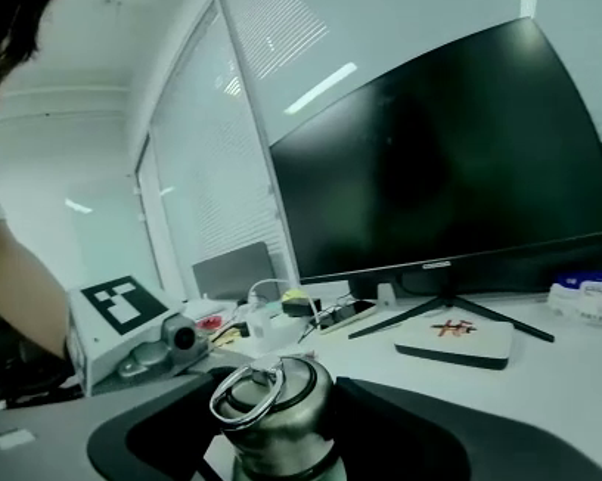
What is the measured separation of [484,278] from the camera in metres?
0.370

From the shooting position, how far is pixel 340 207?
44.8 cm

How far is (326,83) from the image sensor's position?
59.0cm

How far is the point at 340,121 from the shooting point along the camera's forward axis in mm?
423

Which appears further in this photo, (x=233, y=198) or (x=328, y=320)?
(x=233, y=198)

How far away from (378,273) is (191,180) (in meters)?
1.193

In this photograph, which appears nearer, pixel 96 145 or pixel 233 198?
pixel 233 198

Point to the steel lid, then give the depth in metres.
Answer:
(284,402), 0.071 metres

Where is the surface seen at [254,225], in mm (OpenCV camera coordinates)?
(-184, -64, 873)

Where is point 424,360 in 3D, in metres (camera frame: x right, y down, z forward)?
(0.173, 0.159, 0.261)

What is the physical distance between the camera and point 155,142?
5.099 feet

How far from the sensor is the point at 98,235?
72.48 inches

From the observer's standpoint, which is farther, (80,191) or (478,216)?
(80,191)

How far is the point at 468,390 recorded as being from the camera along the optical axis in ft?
0.588

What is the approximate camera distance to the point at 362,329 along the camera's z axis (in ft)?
1.297

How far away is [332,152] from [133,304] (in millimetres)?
426

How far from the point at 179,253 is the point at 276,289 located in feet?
3.521

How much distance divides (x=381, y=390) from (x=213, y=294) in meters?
1.234
